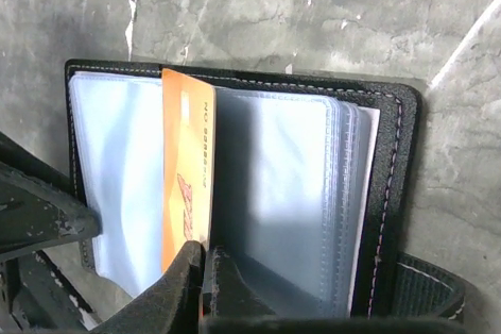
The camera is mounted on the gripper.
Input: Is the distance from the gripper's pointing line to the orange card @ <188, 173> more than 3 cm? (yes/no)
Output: No
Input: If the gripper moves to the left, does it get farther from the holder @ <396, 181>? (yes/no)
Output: Yes
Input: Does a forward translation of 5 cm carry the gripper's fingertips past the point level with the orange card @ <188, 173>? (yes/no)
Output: Yes
